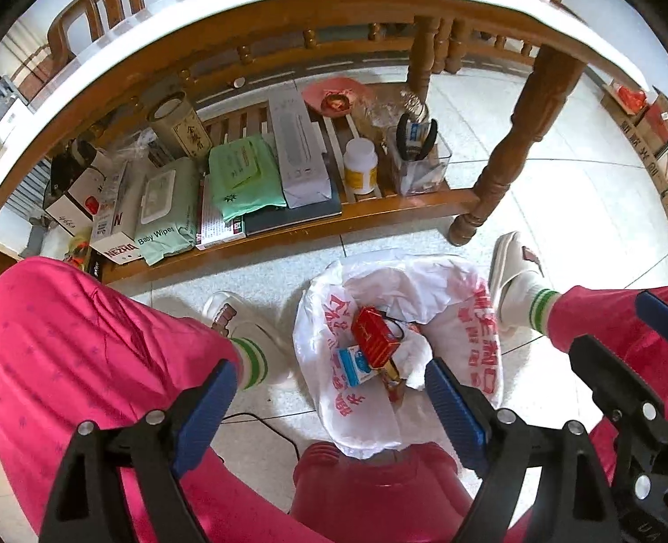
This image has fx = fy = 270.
depth at the point at column 345, row 126 (millimeters):
482
the red box near column 373, row 330 camera range (millimeters):
411
extra depth of the point at column 491, row 230 over the point at column 158, row 111 (millimeters):
240
line length the point at column 258, row 275 to the red box near column 373, row 330 (millimeters):
290
closest to lens, the point at column 258, row 275 or the point at column 427, row 421:
point at column 427, row 421
